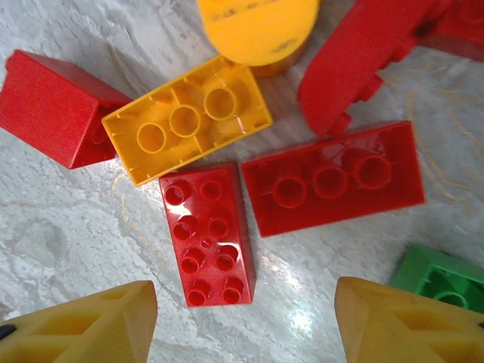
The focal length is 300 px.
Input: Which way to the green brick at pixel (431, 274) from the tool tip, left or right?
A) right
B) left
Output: A
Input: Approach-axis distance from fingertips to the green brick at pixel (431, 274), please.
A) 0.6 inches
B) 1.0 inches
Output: B
